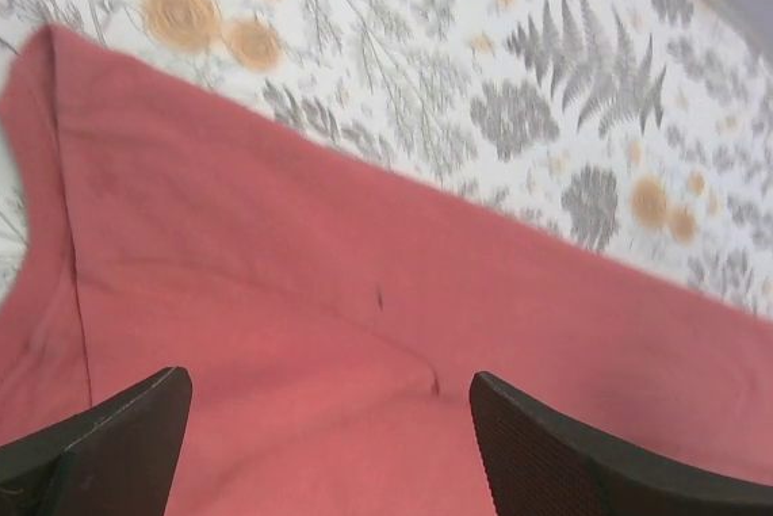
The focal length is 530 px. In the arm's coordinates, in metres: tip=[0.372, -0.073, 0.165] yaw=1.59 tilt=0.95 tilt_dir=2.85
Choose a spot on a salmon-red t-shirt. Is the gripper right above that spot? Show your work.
Salmon-red t-shirt: at (333, 297)
Going straight down, the gripper lands at: (218, 354)
Error right in the image ≈ 0.066 m
Error up in the image ≈ 0.033 m
Image right, in the arm's axes = (cos(yaw), sin(yaw)) = (cos(1.59), sin(1.59)) = (-0.019, 1.000)
Image up, in the arm's axes = (-sin(yaw), cos(yaw)) = (-1.000, -0.019)
Move = error right * image right + error up * image up = 0.066 * (-0.019, 1.000) + 0.033 * (-1.000, -0.019) = (-0.034, 0.065) m
New position = tip + move = (0.372, -0.073) + (-0.034, 0.065) = (0.338, -0.008) m
Distance to move = sqrt((-0.034)^2 + 0.065^2) = 0.073 m
Lined up (within 0.02 m)? 0.073 >= 0.02, so no
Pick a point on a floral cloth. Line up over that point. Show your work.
Floral cloth: at (604, 117)
Going straight down, the gripper lands at: (218, 354)
Error right in the image ≈ 0.280 m
Error up in the image ≈ 0.172 m
Image right, in the arm's axes = (cos(yaw), sin(yaw)) = (cos(1.59), sin(1.59)) = (-0.019, 1.000)
Image up, in the arm's axes = (-sin(yaw), cos(yaw)) = (-1.000, -0.019)
Move = error right * image right + error up * image up = 0.280 * (-0.019, 1.000) + 0.172 * (-1.000, -0.019) = (-0.177, 0.277) m
New position = tip + move = (0.372, -0.073) + (-0.177, 0.277) = (0.195, 0.204) m
Distance to move = sqrt((-0.177)^2 + 0.277^2) = 0.329 m
Lined up before the move (within 0.02 m)? 0.329 >= 0.02, so no
